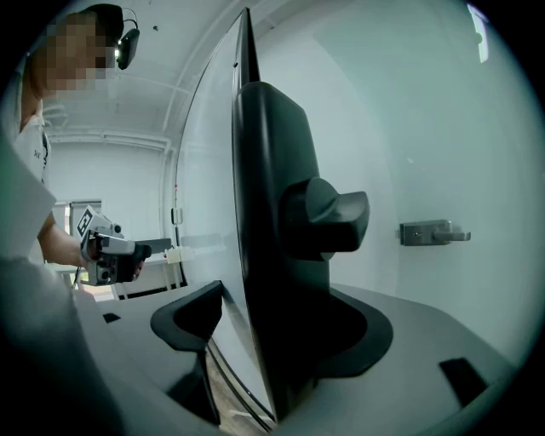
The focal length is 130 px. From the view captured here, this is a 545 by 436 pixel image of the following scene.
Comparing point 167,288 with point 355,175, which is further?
point 167,288

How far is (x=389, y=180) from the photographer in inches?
13.14

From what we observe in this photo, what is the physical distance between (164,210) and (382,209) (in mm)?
2975

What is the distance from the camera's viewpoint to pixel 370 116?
0.339 metres

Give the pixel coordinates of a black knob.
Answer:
(328, 216)

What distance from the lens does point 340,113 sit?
421mm

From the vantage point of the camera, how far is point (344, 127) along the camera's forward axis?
1.372 feet

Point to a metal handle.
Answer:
(436,235)

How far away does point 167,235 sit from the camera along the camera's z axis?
6.730 ft

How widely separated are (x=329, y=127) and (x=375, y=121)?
7.57 inches

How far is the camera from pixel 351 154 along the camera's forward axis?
416 mm

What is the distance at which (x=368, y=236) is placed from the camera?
39.4 cm

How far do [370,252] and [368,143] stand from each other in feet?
1.301

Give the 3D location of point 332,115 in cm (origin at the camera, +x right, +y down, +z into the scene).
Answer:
(26.4, -44.4, 44.3)

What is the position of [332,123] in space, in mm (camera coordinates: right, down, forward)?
(259, -402, 447)

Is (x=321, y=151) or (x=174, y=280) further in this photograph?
(x=174, y=280)

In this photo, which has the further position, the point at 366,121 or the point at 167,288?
the point at 167,288

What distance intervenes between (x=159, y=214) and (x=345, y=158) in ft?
9.424

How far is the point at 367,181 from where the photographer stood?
1.271 feet
